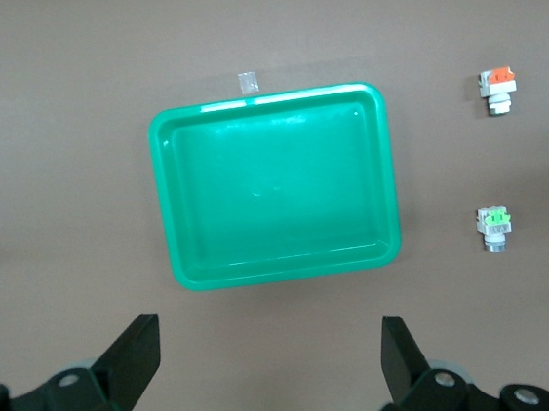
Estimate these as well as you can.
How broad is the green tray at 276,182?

329 millimeters

